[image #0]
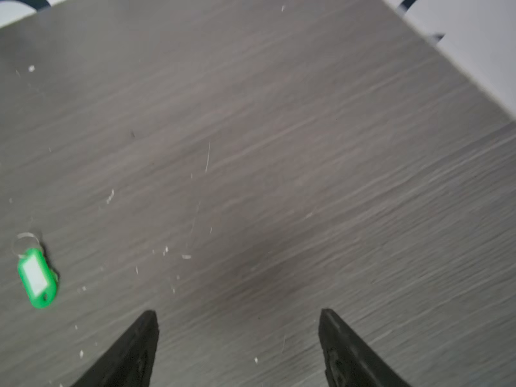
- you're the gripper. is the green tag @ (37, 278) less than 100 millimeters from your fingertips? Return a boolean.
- False
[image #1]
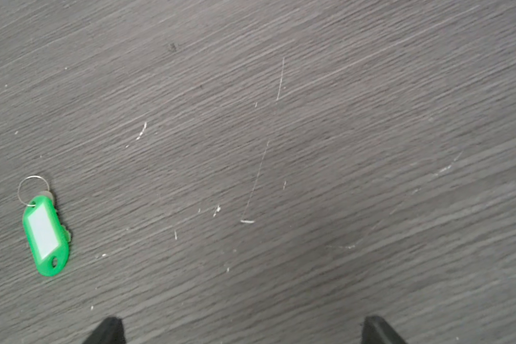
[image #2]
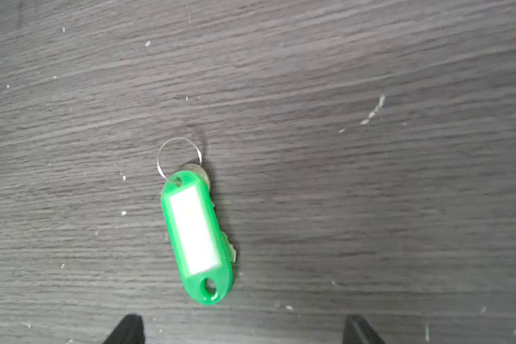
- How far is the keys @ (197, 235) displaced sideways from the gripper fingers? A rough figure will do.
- 16 millimeters to the left.
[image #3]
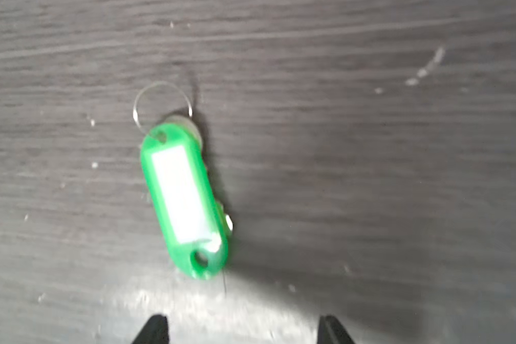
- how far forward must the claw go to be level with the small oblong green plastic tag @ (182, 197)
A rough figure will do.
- 29 millimeters.
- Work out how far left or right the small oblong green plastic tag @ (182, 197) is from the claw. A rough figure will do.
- 18 millimeters to the left.
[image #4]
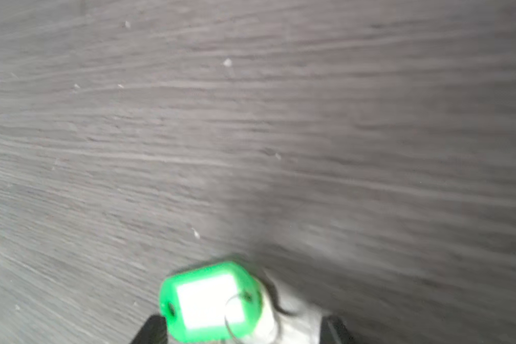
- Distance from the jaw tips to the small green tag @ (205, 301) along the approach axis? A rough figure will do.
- 18 millimeters.
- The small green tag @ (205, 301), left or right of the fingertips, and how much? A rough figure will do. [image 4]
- 11 millimeters to the left.
